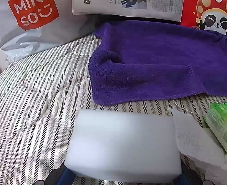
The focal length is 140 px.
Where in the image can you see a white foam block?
(123,142)

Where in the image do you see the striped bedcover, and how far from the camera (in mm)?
[33, 119], 151 mm

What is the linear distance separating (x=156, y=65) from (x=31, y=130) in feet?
0.526

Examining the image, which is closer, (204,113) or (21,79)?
(204,113)

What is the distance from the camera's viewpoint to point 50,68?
0.231m

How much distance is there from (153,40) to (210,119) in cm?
21.9

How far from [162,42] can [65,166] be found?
294 mm

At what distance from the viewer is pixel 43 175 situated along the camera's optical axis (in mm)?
102

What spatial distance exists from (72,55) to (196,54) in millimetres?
251

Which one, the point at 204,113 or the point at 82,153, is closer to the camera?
the point at 82,153

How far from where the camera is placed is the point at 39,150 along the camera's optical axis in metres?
0.120

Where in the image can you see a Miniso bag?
(29, 11)

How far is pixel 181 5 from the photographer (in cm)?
28.2

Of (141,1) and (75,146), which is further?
(141,1)

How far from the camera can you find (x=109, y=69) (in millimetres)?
146

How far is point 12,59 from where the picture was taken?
27.8 cm

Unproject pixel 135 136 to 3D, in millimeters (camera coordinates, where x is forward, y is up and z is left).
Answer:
(94, -31, -16)

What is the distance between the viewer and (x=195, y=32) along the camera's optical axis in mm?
305

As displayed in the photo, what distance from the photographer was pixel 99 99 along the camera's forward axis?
0.160m

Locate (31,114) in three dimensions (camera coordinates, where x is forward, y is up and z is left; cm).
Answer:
(15.6, -2.4, 10.5)
